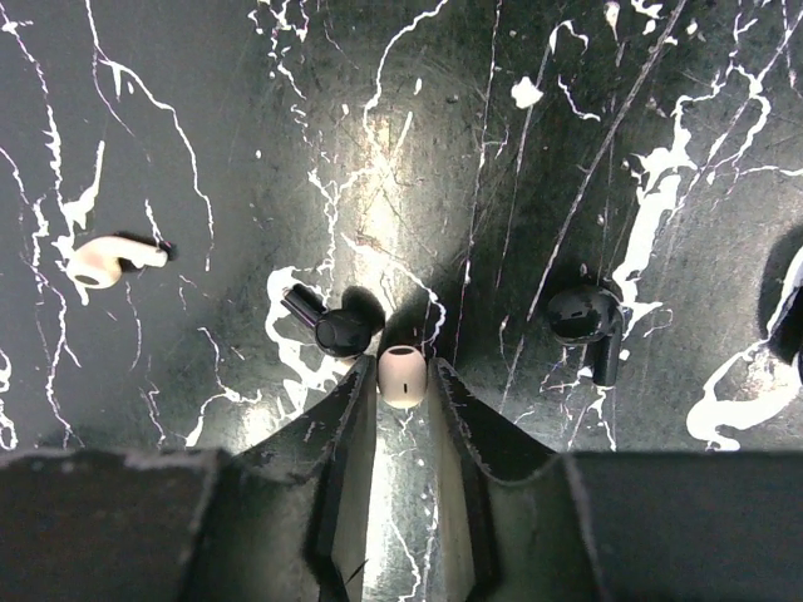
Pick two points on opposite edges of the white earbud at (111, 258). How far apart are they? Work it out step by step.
Real size ≈ 2.6 cm
Endpoints: (69, 275), (149, 244)
Size in the image = √((149 − 69)² + (275 − 244)²) = 86 px
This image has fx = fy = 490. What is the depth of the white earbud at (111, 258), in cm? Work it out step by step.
Depth = focal length × real size / size in the image = 490 × 2.6 / 86 = 14.8 cm
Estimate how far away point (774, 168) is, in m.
0.11
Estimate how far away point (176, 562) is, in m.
0.03
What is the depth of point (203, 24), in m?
0.13
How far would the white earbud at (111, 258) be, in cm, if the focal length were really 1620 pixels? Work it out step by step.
Depth = focal length × real size / size in the image = 1620 × 2.6 / 86 = 49.0 cm
